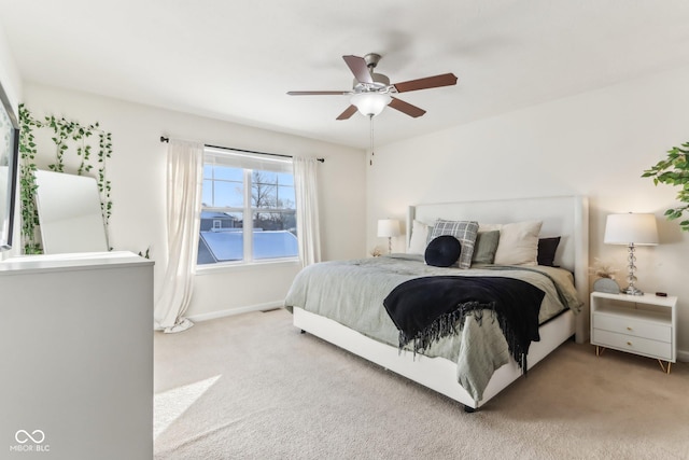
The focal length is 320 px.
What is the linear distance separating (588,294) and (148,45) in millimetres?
4308

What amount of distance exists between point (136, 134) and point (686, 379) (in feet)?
17.1

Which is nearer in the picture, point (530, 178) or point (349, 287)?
point (349, 287)

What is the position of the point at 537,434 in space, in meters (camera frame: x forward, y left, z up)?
(1.69, -1.02, -1.08)

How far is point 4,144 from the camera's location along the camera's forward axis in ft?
5.26

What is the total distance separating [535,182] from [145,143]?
14.0 feet

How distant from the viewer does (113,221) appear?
3242mm

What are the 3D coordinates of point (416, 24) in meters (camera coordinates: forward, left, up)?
(2.05, -0.46, 1.32)

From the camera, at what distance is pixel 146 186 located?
11.3 feet

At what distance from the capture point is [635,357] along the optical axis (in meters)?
2.67

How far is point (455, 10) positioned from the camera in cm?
192

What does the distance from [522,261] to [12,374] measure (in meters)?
3.45

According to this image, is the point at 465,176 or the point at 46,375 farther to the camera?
the point at 465,176

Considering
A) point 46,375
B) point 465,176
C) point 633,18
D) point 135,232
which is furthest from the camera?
point 465,176

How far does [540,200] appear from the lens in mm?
3439

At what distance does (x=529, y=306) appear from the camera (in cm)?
216

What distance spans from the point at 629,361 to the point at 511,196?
6.12 ft

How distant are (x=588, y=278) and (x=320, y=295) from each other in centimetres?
259

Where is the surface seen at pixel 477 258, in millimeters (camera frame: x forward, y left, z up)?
(3260, -1354, -285)

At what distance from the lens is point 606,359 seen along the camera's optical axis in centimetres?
265

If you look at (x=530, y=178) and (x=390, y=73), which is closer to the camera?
(x=390, y=73)

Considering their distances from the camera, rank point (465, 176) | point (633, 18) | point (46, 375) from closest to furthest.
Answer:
point (46, 375), point (633, 18), point (465, 176)

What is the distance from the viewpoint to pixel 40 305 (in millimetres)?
1041
